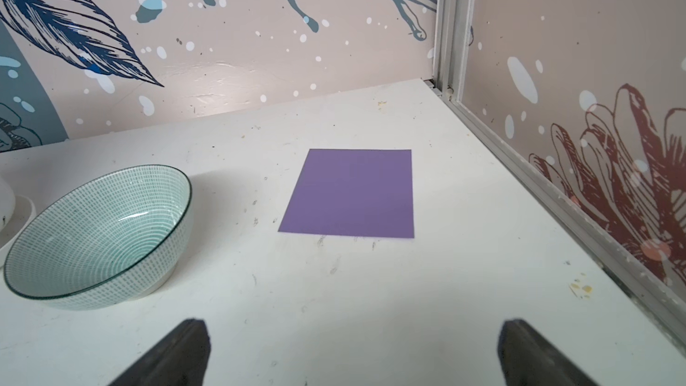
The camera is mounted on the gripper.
### If the blue patterned bowl located at (100, 247) were slid straight up to the top edge of the photo, would it still be in the right half?
No.

### Is the blue patterned bowl located at (100, 247) neither right of the centre nor in the exact middle of the photo?
Yes.

